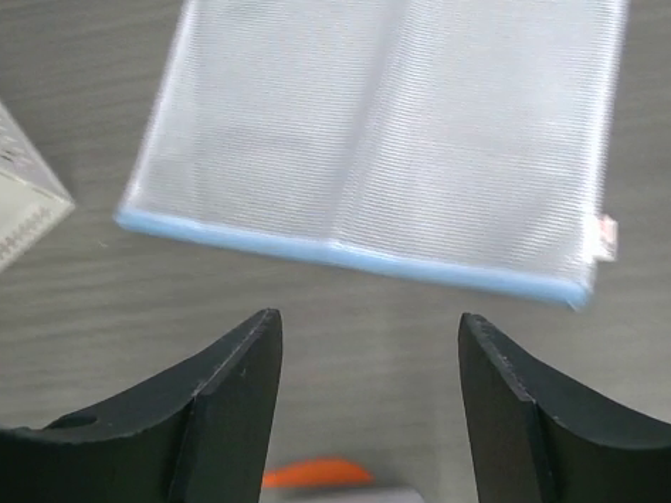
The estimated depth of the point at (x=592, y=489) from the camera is 58 mm.
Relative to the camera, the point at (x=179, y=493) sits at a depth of 78 mm.
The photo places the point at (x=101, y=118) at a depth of 439 mm.
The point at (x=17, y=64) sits 469 mm from the camera.
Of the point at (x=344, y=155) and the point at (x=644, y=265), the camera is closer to the point at (x=644, y=265).
